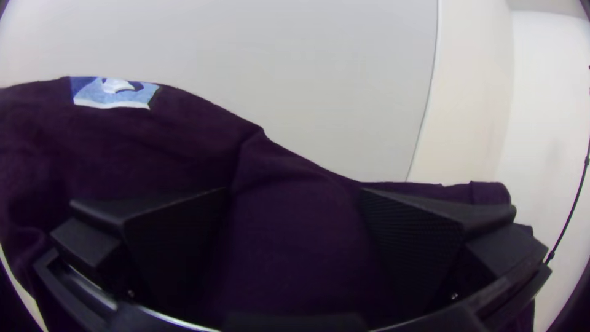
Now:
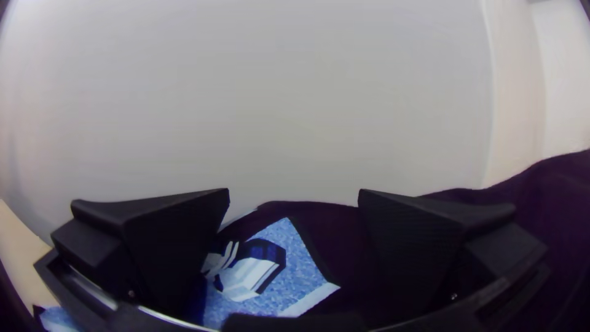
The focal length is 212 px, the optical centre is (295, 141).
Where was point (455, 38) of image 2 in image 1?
[386, 17]
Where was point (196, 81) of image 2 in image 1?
[136, 51]
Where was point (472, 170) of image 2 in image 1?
[399, 148]
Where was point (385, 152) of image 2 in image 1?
[286, 114]
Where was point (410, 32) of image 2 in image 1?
[327, 8]
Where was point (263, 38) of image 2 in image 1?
[187, 16]
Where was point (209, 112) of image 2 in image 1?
[143, 74]
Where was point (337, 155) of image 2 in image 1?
[238, 112]
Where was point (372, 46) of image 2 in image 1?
[281, 21]
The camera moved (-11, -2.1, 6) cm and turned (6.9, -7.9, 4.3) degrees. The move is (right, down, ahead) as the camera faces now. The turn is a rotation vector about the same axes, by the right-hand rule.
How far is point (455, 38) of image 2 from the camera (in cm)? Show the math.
Match in image 1: (386, 17)
Lens distortion: too large to triangulate
Depth by eye ≈ 31.5 cm
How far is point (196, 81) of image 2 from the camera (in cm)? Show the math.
Match in image 1: (136, 51)
Lens distortion: too large to triangulate
Depth by eye ≈ 25.1 cm
